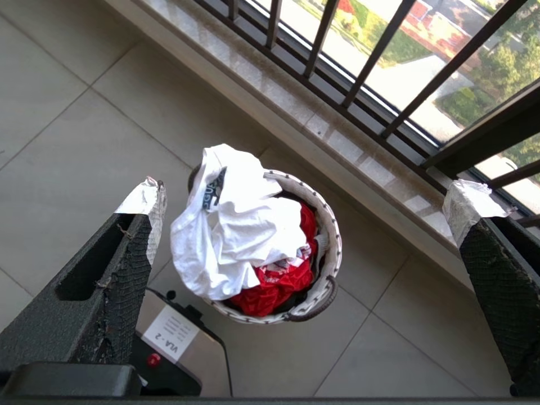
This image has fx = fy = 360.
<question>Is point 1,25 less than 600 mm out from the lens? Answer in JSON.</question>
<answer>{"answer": false}</answer>
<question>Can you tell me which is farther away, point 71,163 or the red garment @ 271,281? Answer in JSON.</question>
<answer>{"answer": "point 71,163"}</answer>
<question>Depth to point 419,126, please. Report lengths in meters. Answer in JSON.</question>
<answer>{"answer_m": 0.775}</answer>
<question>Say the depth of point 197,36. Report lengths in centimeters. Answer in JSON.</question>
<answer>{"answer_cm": 85.8}</answer>
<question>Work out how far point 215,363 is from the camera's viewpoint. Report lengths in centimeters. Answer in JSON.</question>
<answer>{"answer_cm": 84.6}</answer>
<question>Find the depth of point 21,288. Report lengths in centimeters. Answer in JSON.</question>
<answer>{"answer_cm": 97.1}</answer>
